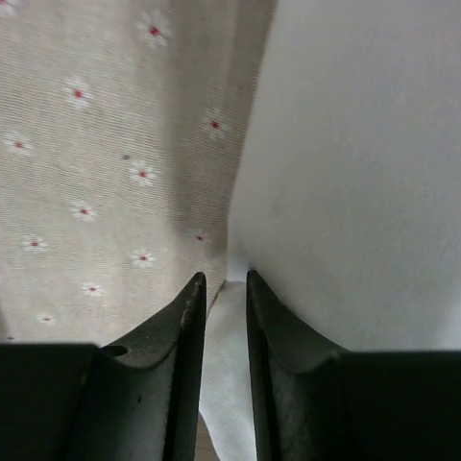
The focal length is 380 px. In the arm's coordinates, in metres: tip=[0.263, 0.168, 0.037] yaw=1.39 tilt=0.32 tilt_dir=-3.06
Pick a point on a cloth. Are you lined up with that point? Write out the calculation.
Cloth: at (380, 204)
Where the gripper would land: (226, 256)
Gap right in the picture: about 0.055 m
Gap up in the picture: about 0.033 m
Picture right, in the arm's axes = (cos(yaw), sin(yaw)) = (cos(1.39), sin(1.39)) = (0.180, 0.984)
Picture up, in the arm's axes = (-sin(yaw), cos(yaw)) = (-0.984, 0.180)
Move = gap right * picture right + gap up * picture up = 0.055 * (0.180, 0.984) + 0.033 * (-0.984, 0.180) = (-0.023, 0.060) m
Target = tip + move = (0.263, 0.168) + (-0.023, 0.060) = (0.240, 0.228) m
Distance to move = sqrt((-0.023)^2 + 0.060^2) = 0.064 m
Lined up (within 0.02 m)? 0.064 >= 0.02, so no
